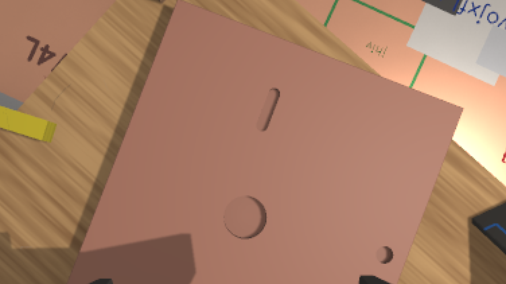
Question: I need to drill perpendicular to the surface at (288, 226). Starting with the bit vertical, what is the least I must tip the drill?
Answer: 0°

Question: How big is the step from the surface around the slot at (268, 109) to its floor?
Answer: 0.4 centimeters

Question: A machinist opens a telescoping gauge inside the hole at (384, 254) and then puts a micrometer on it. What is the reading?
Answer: 0.9 centimeters

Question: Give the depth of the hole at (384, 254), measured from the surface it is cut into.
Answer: 0.5 centimeters

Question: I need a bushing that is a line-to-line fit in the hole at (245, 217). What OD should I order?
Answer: 2.2 centimeters

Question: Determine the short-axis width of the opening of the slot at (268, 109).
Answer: 0.6 centimeters

